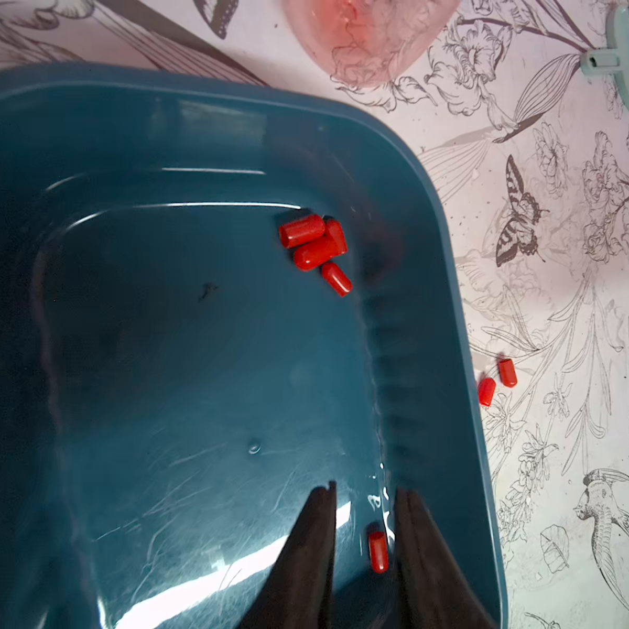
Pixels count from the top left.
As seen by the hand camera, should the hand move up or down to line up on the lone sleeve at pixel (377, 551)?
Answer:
down
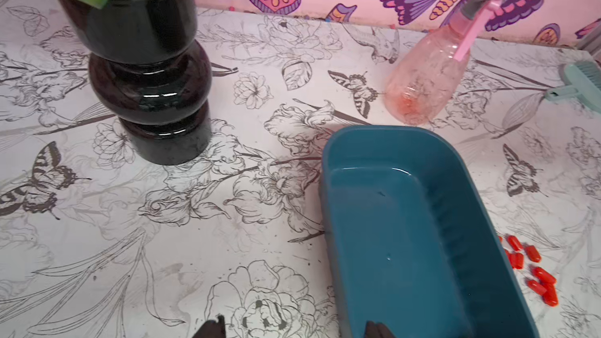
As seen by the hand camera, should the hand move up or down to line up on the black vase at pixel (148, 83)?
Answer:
up
